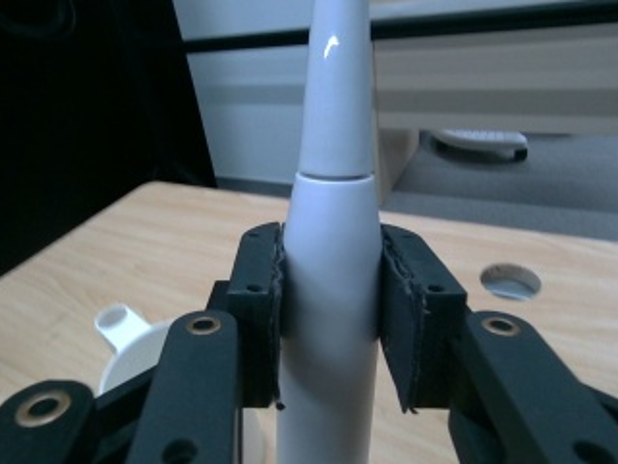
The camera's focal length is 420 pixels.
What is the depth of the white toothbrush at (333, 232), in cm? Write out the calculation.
Physical size ≈ 2.0 cm
Edge pixels: (284, 230), (379, 234)
Size in pixels = √((379 − 284)² + (234 − 230)²) = 95 px
Distance from the camera = focal length × physical size / size in pixels = 420 × 2.0 / 95 = 8.8 cm
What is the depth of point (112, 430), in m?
0.064
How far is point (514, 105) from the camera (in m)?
1.243
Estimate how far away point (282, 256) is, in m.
0.092
